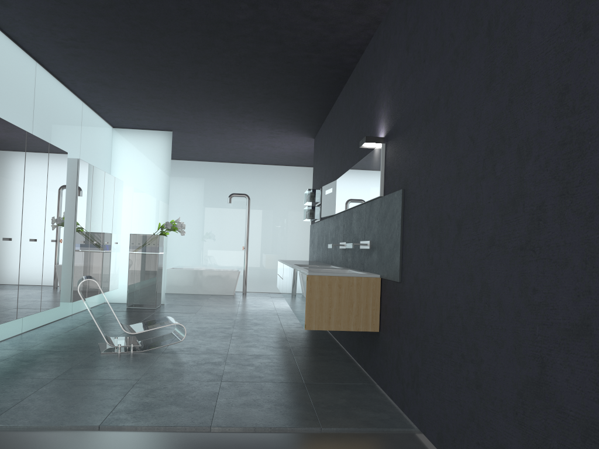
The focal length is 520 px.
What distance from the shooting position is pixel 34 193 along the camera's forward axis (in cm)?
641

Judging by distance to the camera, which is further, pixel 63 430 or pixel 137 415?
pixel 137 415

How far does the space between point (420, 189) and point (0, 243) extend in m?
4.47

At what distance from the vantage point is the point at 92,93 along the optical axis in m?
8.69

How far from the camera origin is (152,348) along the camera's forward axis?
6.27 meters

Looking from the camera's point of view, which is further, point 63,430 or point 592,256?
point 63,430

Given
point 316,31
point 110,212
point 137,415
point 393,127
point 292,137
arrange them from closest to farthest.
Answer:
point 137,415, point 393,127, point 316,31, point 110,212, point 292,137

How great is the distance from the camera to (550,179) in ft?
7.42

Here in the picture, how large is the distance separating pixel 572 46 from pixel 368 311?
11.0 feet

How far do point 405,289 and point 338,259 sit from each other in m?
3.23

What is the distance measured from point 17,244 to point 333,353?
399 centimetres

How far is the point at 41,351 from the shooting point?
606 cm

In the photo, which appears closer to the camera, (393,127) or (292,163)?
(393,127)

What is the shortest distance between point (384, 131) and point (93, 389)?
3671 mm

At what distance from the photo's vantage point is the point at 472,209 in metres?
3.06

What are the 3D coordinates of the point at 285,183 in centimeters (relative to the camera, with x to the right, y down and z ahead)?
(-41, -156, 1536)

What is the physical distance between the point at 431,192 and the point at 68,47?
17.4 ft

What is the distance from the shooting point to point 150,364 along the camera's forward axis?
18.3 feet

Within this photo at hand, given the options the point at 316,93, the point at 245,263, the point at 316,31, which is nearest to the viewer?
the point at 316,31

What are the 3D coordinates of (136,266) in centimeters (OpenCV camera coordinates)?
(-328, 61, 1039)

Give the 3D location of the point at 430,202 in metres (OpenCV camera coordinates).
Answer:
(0.96, -0.24, 3.78)

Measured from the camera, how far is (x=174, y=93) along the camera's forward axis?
8505 mm

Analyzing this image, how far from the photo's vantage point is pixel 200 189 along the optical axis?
15.1 m
